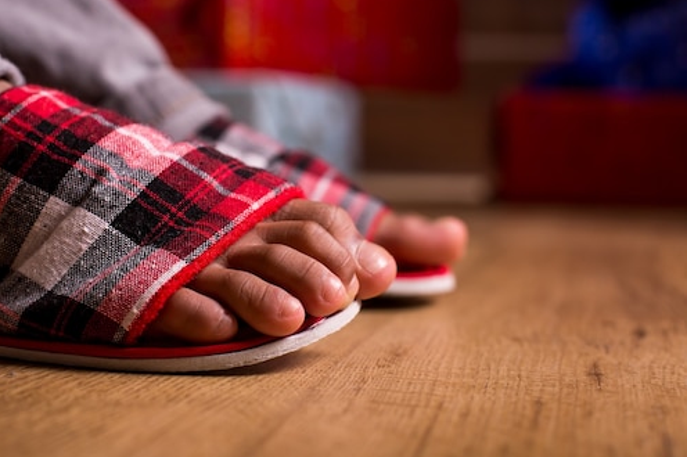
est. distance the red gift box near (298, 22) to the plaid slipper near (324, 191):
50.6 centimetres
depth to the plaid slipper near (324, 191):
57.9 centimetres
